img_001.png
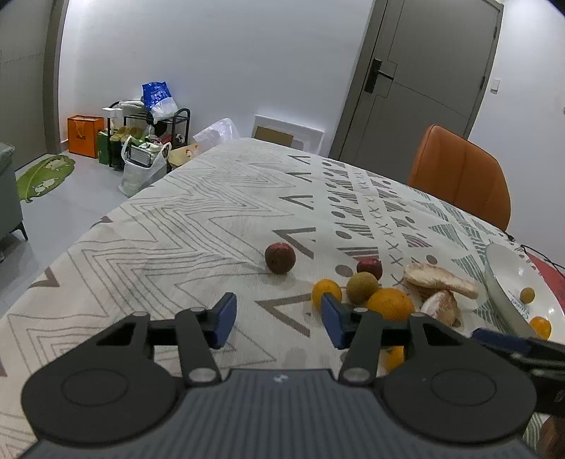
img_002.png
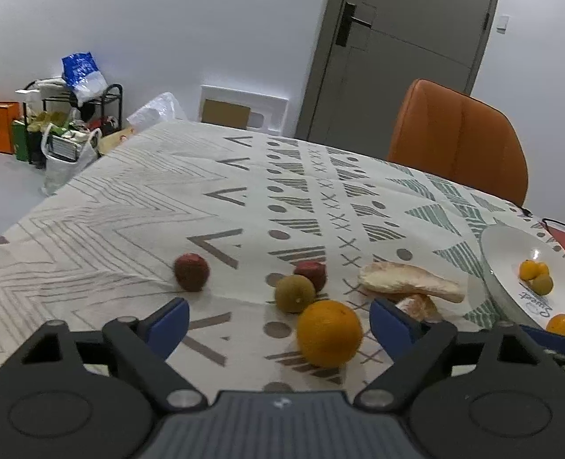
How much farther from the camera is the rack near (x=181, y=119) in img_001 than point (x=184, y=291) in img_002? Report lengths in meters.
1.365 m
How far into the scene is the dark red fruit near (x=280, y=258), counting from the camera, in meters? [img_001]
approx. 0.213 m
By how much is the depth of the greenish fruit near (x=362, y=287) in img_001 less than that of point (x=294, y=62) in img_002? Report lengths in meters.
1.303 m
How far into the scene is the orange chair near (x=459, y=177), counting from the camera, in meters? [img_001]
approx. 0.711 m
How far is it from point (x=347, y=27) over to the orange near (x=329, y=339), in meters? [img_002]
approx. 1.638 m
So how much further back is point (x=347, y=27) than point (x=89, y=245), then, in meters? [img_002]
approx. 1.161 m
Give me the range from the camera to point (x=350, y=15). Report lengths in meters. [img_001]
approx. 1.132 m
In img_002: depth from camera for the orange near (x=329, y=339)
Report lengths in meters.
approx. 0.177 m
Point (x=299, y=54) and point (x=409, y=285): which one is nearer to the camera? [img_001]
point (x=409, y=285)
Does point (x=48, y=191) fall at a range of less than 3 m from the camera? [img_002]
yep
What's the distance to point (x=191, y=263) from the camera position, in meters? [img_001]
approx. 0.204 m
